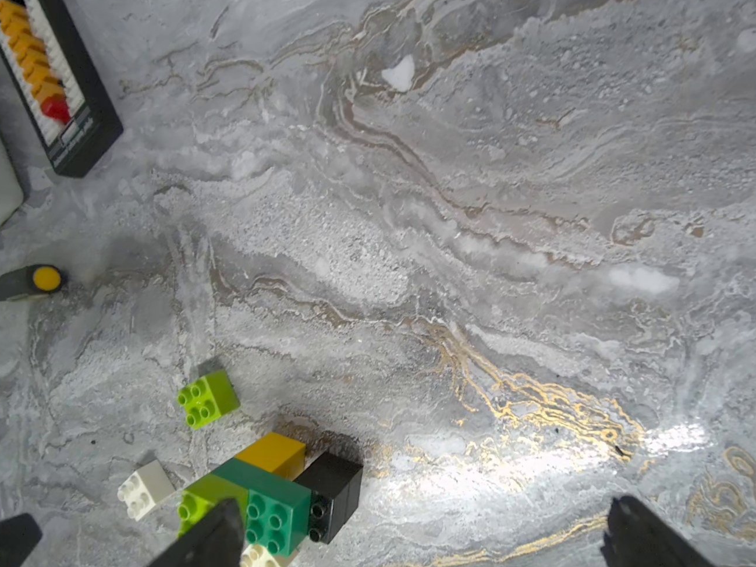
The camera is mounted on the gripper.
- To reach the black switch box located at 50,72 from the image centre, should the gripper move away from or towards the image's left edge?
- Towards
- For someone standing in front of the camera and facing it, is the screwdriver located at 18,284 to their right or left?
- Right
